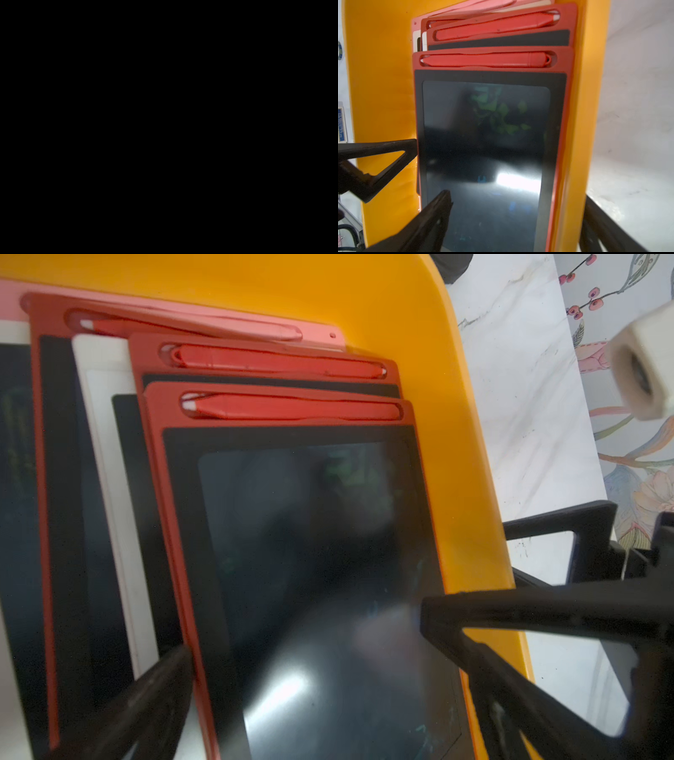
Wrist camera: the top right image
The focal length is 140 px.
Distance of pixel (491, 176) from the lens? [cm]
11.6 centimeters
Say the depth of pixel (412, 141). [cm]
15.1 centimeters
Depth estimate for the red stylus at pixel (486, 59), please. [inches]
4.1 inches
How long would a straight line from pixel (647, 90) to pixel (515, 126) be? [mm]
100 millimeters
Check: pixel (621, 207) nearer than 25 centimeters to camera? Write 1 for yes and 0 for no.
1
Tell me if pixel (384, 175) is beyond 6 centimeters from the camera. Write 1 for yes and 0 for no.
1
